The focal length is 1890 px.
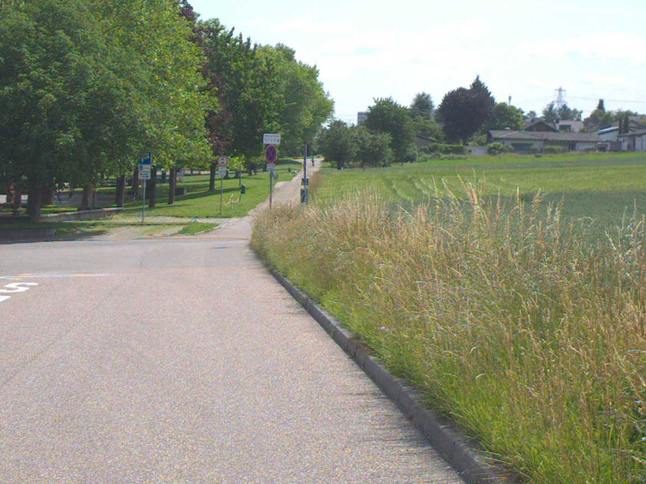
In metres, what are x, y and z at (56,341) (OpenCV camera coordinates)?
(-2.82, 1.04, 19.93)

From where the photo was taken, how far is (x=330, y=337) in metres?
20.7

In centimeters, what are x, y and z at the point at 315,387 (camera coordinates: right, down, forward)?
(-6, 114, 1497)

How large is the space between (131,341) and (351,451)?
30.0 feet

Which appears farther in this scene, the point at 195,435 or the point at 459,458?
the point at 195,435

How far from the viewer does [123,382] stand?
15.3m

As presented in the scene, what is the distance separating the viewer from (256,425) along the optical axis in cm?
1239

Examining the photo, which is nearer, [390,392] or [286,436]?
[286,436]

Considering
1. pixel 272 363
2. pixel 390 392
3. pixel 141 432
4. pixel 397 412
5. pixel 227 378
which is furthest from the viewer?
pixel 272 363

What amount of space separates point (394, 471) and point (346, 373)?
19.3 ft

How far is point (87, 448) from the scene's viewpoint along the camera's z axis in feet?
36.9

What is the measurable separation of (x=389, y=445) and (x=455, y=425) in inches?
16.3

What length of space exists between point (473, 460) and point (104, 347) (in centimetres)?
937

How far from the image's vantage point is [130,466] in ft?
34.3

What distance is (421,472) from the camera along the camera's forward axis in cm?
1034

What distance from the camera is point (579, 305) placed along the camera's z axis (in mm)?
9028

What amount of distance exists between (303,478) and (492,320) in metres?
1.44

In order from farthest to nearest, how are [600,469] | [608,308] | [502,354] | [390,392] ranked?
[390,392] > [502,354] > [608,308] > [600,469]

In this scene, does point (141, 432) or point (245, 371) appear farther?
point (245, 371)

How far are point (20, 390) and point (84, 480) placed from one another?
4.77m

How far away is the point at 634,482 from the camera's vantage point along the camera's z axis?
7.15m

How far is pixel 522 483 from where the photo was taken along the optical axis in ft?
29.7

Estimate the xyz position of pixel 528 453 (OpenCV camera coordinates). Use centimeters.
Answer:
(93, 96, 866)
